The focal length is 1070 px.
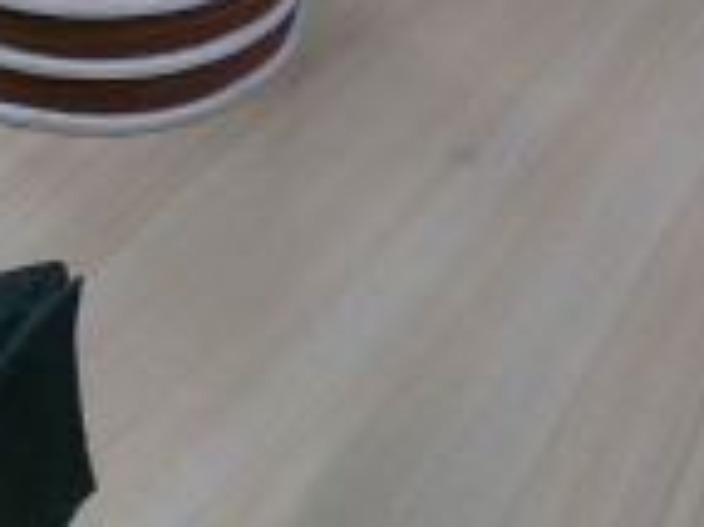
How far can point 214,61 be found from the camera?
0.211m

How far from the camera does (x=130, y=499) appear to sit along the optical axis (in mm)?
160

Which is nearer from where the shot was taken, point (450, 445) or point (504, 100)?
point (450, 445)

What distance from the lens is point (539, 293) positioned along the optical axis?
19.8 cm

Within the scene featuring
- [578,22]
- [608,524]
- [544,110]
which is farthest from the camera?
[578,22]

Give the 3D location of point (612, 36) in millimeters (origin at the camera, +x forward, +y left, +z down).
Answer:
(257, -63, -55)

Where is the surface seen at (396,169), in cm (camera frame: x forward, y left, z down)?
(21.6, -0.9, -1.9)

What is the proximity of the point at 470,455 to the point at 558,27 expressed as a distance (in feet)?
0.414

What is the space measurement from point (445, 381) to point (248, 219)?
5.0 centimetres

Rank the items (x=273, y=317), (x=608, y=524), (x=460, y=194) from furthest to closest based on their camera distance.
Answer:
(x=460, y=194) → (x=273, y=317) → (x=608, y=524)

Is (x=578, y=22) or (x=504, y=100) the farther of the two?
(x=578, y=22)

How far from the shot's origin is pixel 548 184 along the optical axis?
0.717 ft

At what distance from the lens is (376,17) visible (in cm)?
25.0

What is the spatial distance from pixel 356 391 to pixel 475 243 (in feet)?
0.140

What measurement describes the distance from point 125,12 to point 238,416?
0.076 meters

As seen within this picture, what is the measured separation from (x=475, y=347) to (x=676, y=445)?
0.038 meters

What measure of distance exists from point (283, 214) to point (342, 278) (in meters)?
0.019

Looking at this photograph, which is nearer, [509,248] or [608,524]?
[608,524]

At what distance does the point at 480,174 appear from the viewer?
0.218 m

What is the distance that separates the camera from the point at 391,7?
25.4 cm

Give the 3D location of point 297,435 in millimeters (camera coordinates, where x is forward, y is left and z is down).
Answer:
(171, 9, 27)

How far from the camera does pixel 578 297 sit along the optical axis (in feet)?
0.651

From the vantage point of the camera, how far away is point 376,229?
0.204m
